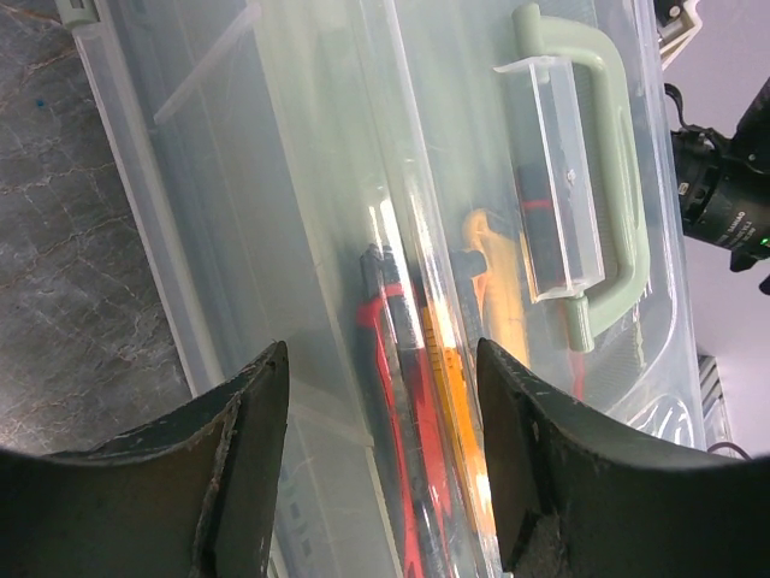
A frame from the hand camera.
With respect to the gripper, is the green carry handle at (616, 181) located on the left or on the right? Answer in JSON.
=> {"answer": "right"}
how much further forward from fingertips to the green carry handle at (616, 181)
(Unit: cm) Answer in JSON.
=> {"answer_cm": 7.3}
